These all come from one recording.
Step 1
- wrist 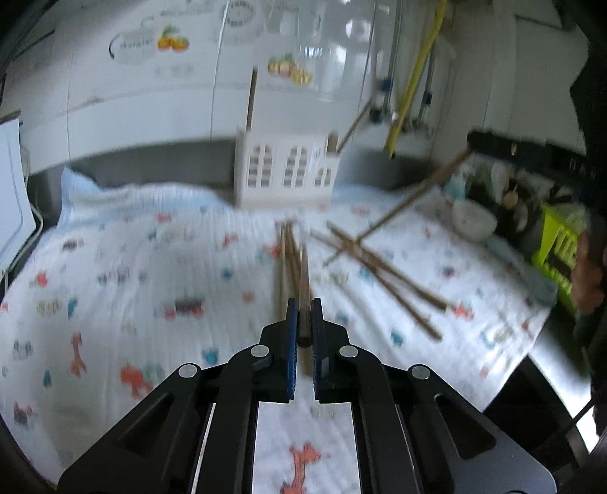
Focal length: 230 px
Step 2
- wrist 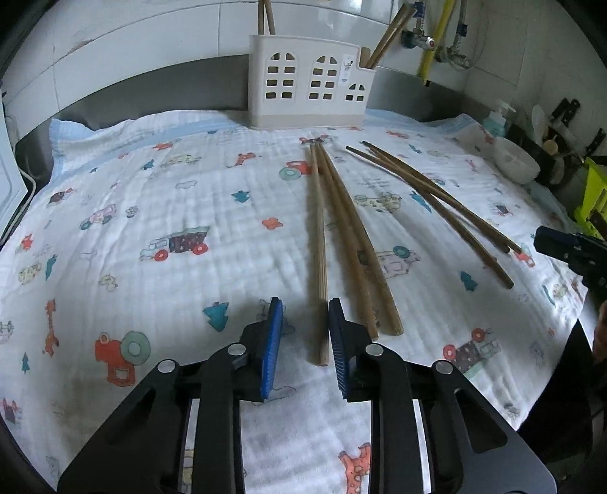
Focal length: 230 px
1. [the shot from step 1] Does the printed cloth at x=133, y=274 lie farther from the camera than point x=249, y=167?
no
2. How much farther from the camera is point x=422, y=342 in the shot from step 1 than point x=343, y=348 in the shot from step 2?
14 cm
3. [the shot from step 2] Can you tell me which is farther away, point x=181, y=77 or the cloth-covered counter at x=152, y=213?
point x=181, y=77
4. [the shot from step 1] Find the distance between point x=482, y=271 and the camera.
approximately 35 cm
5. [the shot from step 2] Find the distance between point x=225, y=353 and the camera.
approximately 7 cm
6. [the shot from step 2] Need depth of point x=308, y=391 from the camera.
approximately 10 cm
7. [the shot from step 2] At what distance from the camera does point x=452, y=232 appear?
approximately 19 cm
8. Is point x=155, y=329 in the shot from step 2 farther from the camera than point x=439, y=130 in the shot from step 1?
no
